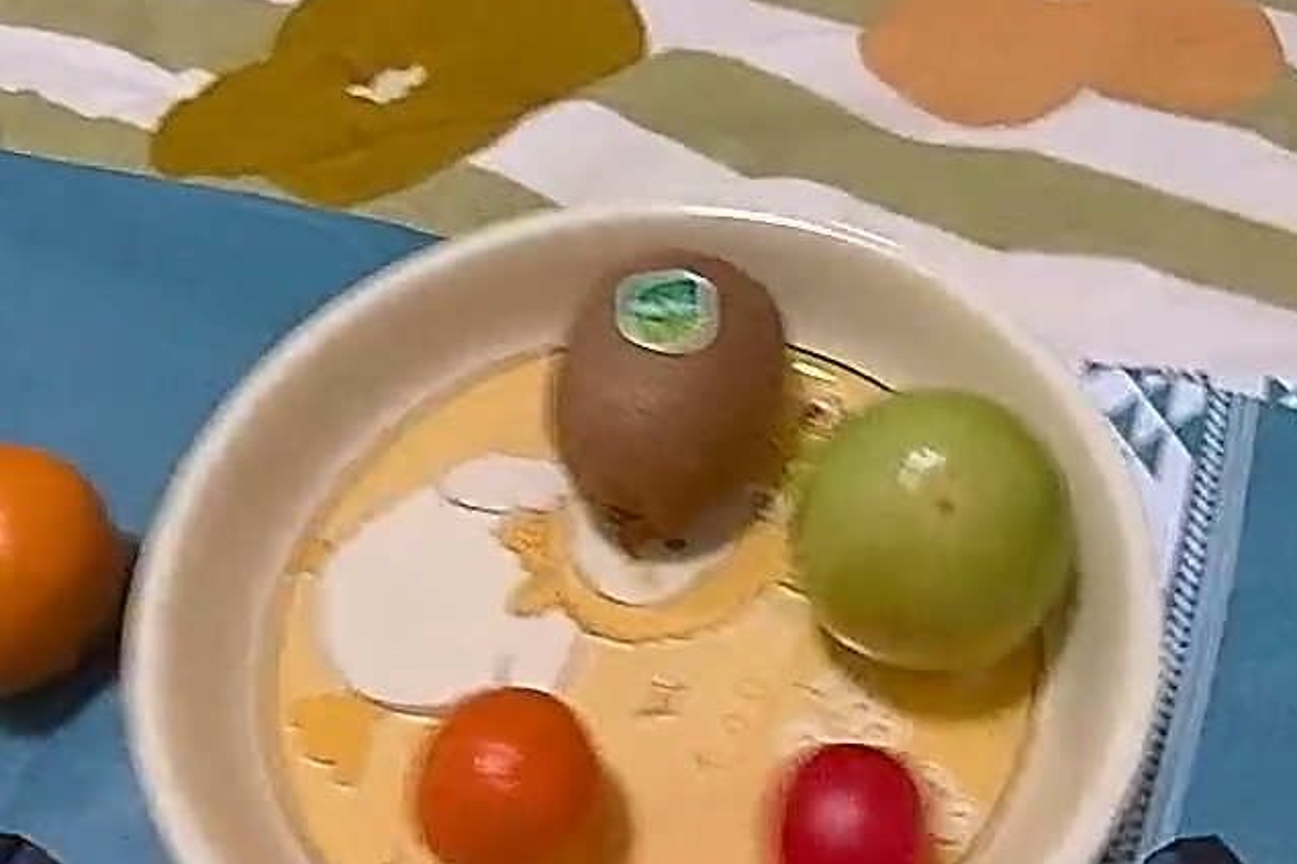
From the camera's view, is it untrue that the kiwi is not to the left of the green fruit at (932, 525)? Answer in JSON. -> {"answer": "yes"}
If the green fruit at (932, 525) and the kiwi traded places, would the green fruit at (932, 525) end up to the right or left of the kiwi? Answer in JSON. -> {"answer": "left"}
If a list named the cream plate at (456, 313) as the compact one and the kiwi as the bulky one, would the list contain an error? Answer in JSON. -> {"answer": "yes"}
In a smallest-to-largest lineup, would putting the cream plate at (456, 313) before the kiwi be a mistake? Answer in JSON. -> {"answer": "yes"}
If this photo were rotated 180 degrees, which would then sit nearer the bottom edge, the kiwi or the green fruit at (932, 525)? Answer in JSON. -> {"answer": "the kiwi"}
